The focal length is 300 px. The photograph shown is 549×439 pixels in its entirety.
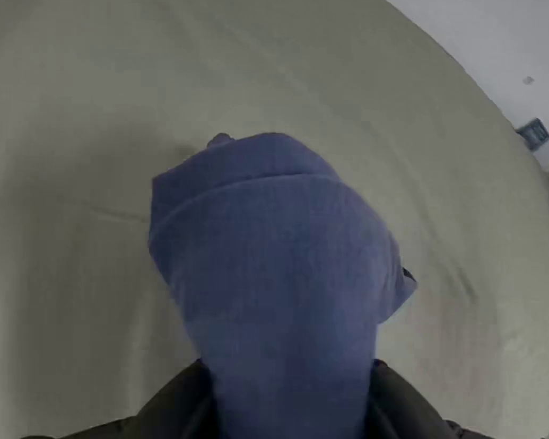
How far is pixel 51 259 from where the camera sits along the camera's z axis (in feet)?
0.533

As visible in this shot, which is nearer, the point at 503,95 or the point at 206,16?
the point at 206,16

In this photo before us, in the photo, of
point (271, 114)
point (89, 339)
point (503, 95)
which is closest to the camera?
point (89, 339)

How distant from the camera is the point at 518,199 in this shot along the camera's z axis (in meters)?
0.635

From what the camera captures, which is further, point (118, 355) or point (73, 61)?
point (73, 61)

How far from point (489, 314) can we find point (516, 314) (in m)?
0.133

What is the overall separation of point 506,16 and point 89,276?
1275 mm

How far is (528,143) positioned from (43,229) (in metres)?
1.733

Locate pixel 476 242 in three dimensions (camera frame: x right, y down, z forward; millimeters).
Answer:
(326, 36, 414)

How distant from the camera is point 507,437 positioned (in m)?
0.319

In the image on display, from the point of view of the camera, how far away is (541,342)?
45.7 centimetres

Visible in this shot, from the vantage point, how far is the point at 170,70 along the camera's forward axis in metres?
0.262

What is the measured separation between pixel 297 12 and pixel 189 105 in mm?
312

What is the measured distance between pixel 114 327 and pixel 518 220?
0.808 m

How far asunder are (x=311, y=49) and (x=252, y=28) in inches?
3.72

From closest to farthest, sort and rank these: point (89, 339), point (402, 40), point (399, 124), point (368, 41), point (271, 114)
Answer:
point (89, 339), point (271, 114), point (399, 124), point (368, 41), point (402, 40)

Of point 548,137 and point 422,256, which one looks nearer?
point 422,256

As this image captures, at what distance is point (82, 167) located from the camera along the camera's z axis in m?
0.195

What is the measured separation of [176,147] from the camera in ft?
0.777

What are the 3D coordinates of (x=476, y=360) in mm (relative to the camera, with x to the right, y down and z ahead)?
(277, 197, 323)

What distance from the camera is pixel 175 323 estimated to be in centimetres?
18.8

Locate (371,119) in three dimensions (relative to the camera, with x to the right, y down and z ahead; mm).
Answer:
(132, -139, 386)

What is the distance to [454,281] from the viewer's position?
34.7cm
